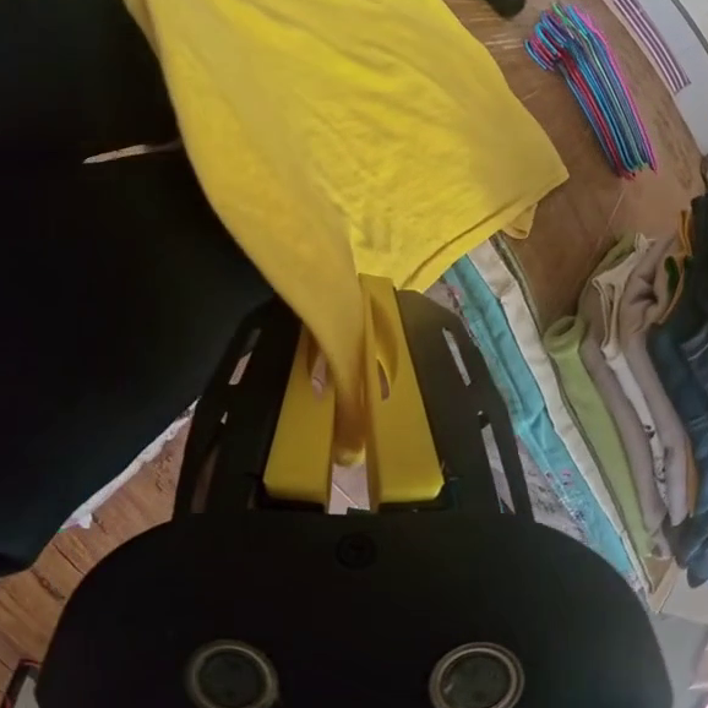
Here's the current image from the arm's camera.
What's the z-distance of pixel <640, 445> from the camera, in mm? 440 millimeters.
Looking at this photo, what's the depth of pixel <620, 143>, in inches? 20.5 inches.
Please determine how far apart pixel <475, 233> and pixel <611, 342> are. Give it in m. 0.249 meters.
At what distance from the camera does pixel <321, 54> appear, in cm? 28.8 centimeters.
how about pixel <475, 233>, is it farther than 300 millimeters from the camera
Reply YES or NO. YES.
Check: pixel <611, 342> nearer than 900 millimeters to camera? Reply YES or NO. YES.
